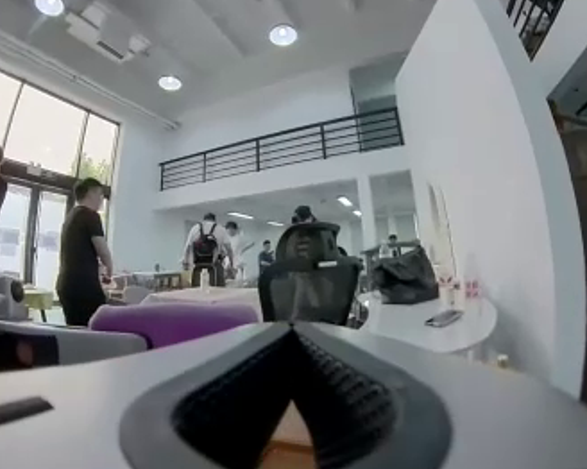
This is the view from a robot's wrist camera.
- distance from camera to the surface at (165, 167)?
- 5.67 m
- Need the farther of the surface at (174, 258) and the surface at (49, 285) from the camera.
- the surface at (174, 258)
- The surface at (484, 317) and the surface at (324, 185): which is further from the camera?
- the surface at (324, 185)
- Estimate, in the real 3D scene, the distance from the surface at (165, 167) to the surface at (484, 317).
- 6.29 m
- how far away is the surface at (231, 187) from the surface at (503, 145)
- 4.75 m
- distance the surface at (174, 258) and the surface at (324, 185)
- 3.58 m
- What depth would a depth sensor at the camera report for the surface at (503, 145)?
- 0.73 m
